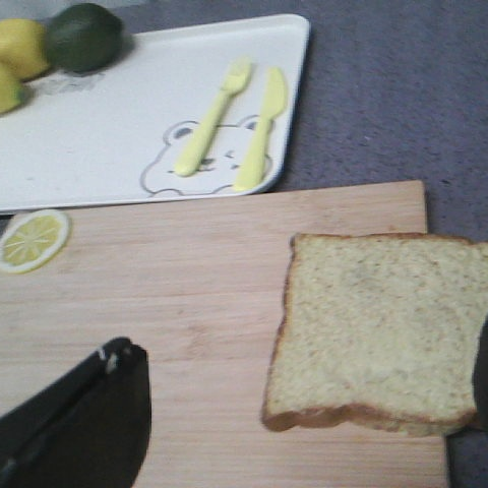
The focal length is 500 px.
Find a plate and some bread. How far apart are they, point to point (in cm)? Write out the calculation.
Plate: pixel (99, 137), depth ~ 48.4 cm
Bread: pixel (387, 309), depth ~ 27.8 cm
Difference across the image ~ 27.6 cm
Depth difference = 48.4 - 27.8 = 20.6 cm
Distance = sqrt(difference across the image**2 + depth difference**2) = sqrt(27.6**2 + 20.6**2) = 34.4 cm
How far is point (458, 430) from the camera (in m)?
0.243
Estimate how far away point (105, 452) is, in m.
0.096
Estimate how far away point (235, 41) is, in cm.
54.7
